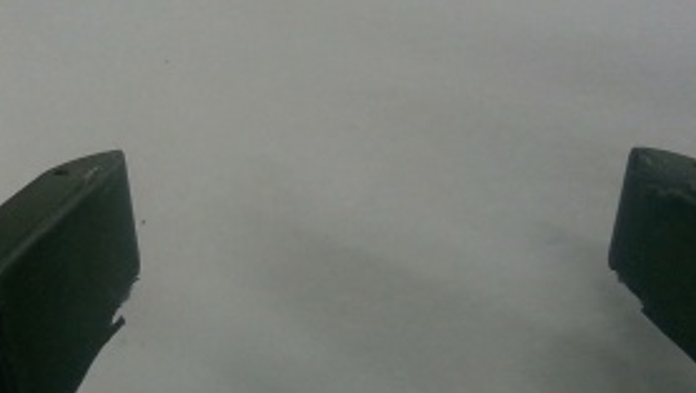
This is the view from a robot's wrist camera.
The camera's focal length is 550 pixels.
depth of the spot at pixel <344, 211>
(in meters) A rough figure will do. 0.13
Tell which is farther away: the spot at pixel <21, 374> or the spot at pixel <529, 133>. spot at pixel <529, 133>
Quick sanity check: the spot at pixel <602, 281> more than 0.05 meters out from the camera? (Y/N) Y
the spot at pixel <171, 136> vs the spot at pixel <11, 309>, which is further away spot at pixel <171, 136>
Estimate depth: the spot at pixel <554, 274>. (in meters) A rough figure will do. 0.11
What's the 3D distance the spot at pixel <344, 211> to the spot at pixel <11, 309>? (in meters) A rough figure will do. 0.07
